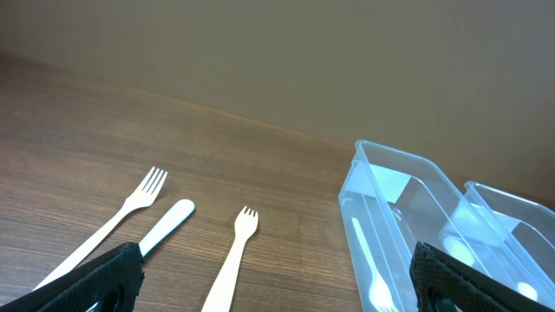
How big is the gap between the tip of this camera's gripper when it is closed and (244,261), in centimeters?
22.1

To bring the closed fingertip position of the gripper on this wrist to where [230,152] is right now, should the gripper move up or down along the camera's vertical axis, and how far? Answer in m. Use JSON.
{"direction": "up", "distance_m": 0.042}

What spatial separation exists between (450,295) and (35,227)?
0.335 meters

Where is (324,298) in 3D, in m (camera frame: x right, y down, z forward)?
(0.049, 0.146, 0.289)

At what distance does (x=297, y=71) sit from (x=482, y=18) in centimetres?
35.3

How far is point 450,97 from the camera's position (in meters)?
0.591

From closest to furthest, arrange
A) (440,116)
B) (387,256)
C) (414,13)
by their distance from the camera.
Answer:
(387,256) → (414,13) → (440,116)

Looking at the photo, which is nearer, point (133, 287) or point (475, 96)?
point (133, 287)

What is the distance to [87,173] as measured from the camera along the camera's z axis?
34.1cm

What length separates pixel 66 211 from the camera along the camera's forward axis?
0.945ft

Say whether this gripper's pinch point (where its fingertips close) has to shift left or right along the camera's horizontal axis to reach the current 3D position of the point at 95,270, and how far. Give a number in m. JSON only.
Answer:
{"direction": "left", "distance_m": 0.046}

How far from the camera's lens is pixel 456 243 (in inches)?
15.01

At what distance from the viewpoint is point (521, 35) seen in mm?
527

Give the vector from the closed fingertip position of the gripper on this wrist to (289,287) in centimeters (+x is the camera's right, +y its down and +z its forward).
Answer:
(1.3, 10.0, 19.3)

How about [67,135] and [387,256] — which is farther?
[67,135]

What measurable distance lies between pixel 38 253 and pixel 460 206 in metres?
0.471

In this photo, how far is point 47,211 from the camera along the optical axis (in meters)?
0.282

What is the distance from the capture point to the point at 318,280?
1.003 ft

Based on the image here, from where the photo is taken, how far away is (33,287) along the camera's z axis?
22.1 cm

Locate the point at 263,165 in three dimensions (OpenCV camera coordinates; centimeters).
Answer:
(-2.4, 1.5, 47.1)

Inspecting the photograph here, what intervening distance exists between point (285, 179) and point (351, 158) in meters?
0.204

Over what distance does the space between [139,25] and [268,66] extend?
0.845ft

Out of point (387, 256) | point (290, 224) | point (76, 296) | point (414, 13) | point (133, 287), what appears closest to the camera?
point (76, 296)

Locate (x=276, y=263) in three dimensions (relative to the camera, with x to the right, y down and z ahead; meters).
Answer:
(-0.002, 0.117, 0.310)

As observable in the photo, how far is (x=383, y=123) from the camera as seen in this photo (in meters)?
0.625

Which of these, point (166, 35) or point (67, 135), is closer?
point (67, 135)

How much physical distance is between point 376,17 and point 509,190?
22.45 inches
